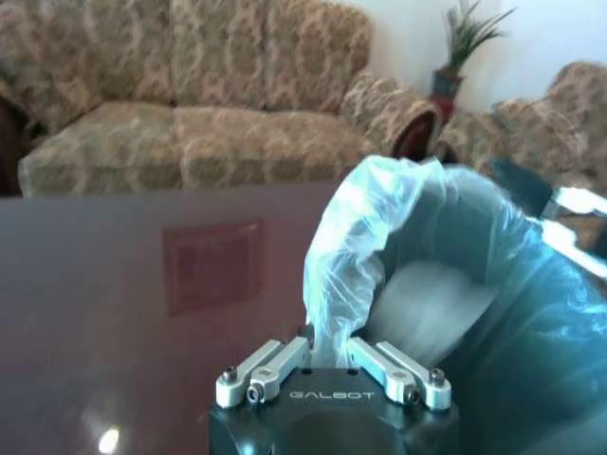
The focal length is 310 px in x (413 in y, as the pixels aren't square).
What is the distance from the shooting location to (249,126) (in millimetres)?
1596

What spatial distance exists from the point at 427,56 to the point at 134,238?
8.853 ft

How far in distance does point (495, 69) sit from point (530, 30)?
36.4cm

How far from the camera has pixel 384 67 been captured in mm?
2541

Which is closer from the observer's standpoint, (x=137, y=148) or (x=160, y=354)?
(x=160, y=354)

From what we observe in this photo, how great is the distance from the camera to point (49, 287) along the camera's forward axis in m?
0.605

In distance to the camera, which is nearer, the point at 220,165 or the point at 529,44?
the point at 220,165

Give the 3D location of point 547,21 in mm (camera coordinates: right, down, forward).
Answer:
(2229, -1432, 2814)

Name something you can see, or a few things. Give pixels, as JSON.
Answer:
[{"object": "liner", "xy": [427, 236]}]

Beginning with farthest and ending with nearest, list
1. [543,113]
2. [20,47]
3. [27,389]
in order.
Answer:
[543,113], [20,47], [27,389]

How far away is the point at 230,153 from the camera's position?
135.2 centimetres

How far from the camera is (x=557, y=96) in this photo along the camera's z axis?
171.9 cm

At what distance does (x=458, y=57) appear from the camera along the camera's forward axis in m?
2.543

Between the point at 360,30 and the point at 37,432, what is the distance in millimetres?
2146

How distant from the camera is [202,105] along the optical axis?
174.0 cm

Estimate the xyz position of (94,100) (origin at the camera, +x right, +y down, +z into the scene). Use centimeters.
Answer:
(-98.8, -45.1, 143.1)

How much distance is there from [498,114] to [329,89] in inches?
38.94

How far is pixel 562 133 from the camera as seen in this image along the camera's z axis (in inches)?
59.51
